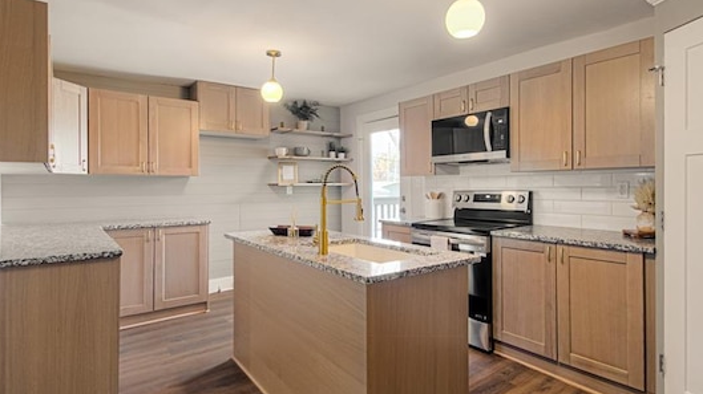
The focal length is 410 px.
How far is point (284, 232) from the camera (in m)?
2.676
